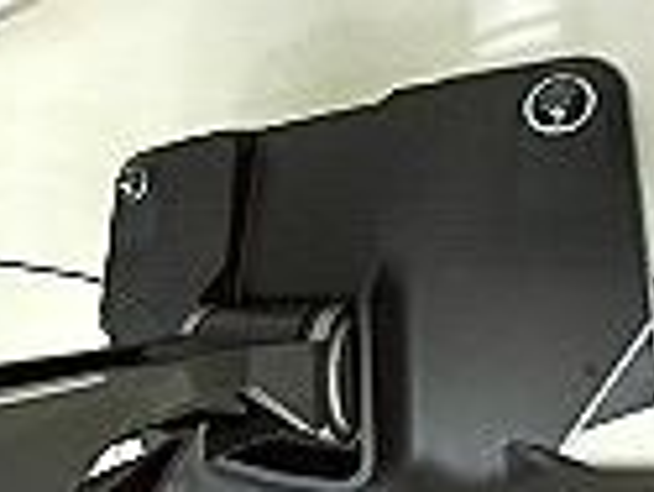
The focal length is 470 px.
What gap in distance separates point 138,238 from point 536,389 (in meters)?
0.526

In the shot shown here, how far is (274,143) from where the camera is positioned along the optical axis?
25.12 inches

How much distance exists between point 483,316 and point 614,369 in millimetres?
104

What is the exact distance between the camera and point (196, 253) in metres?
0.603

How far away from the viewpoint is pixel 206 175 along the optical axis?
624 mm

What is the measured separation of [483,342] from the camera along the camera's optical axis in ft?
1.439

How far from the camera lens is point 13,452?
0.567 ft

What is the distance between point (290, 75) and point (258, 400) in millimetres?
692

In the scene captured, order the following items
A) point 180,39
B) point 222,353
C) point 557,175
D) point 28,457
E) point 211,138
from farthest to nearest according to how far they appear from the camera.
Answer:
point 180,39 > point 211,138 > point 557,175 > point 222,353 > point 28,457

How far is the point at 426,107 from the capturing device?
0.491 metres

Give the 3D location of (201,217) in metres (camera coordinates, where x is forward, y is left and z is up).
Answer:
(0.613, 0.166, 0.038)

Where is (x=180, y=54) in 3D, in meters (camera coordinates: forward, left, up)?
(1.017, 0.323, 0.422)

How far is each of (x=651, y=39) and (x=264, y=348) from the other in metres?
0.664

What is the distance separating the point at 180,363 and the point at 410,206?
0.279 meters

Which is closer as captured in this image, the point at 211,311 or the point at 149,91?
the point at 211,311

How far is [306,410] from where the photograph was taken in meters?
0.405

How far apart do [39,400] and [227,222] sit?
41.3 centimetres

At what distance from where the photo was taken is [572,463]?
0.109m

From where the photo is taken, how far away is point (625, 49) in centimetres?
67.4

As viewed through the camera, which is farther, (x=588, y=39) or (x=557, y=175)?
(x=588, y=39)

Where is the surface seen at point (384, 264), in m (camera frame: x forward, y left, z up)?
(0.478, -0.056, -0.018)

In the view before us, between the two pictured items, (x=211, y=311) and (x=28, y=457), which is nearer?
(x=28, y=457)

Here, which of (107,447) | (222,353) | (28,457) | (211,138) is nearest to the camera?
(28,457)
